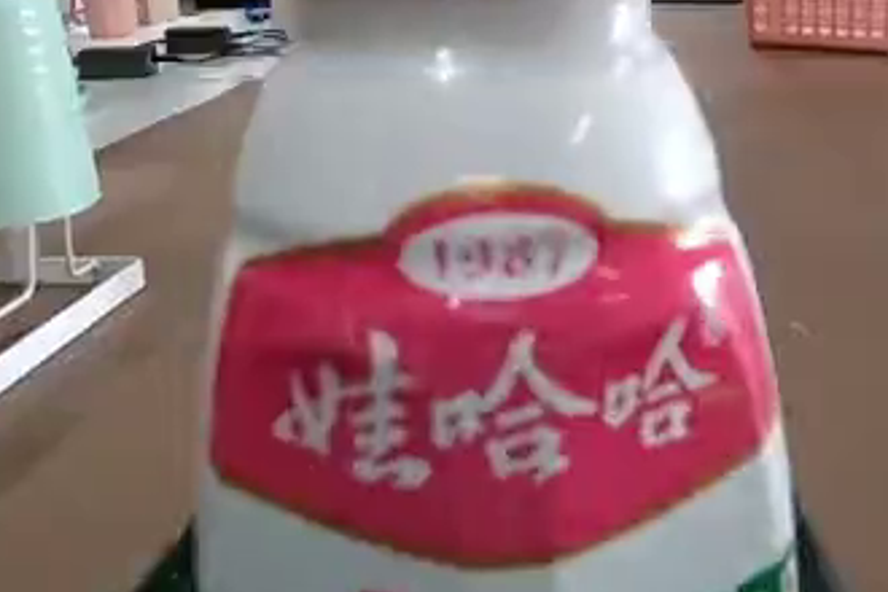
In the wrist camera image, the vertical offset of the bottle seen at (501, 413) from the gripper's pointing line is 4.3 cm up.
